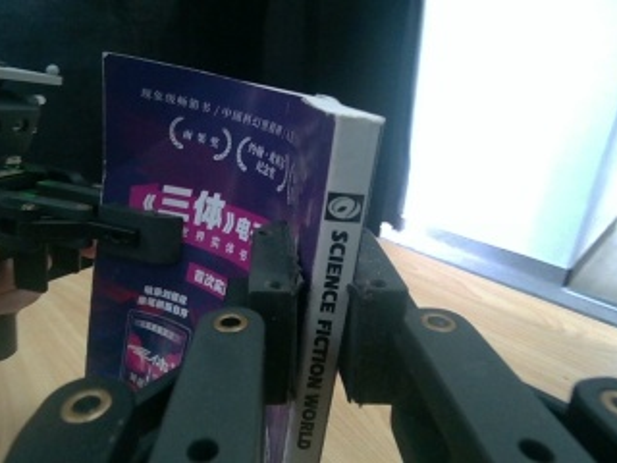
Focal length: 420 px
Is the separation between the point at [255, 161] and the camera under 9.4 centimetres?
no
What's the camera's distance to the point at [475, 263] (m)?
Looking through the camera, the point at [475, 263] is about 1.844 metres away.
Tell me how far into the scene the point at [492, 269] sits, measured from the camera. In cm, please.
Along the camera's viewing axis, the point at [492, 269] is 180.1 centimetres out.
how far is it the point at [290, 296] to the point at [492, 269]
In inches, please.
The actual distance between the point at [290, 296] and the point at [492, 269] is close to 74.4 inches.
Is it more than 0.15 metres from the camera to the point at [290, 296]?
no
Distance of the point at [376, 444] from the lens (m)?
The point at [376, 444] appears at a camera distance of 0.311 metres.
